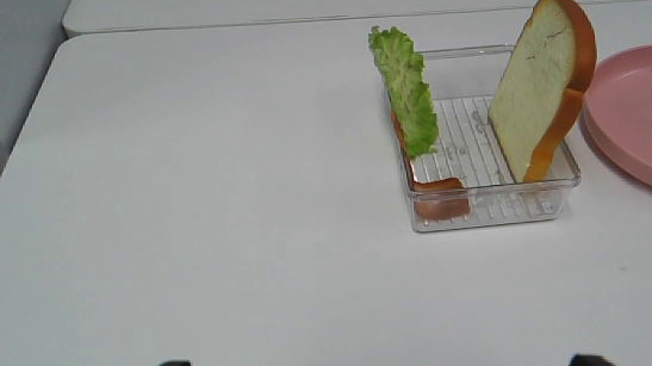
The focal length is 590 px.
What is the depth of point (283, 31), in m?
0.67
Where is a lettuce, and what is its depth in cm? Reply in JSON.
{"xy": [398, 62], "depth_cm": 50.8}
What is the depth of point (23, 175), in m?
0.52
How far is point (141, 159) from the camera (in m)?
0.53
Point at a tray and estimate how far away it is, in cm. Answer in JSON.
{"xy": [461, 76], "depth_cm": 57.5}
